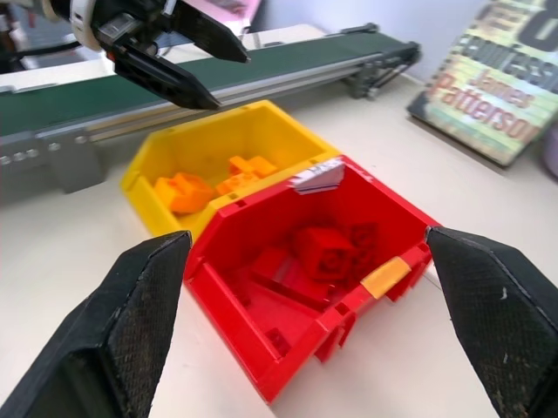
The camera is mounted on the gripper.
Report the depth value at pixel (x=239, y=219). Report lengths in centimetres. around 25.5 cm
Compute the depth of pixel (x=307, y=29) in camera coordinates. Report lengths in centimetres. around 84.1 cm
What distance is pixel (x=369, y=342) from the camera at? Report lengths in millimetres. around 276 mm
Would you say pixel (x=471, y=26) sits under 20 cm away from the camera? no
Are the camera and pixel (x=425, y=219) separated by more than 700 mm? no
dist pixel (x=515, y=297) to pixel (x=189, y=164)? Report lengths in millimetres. around 320 mm
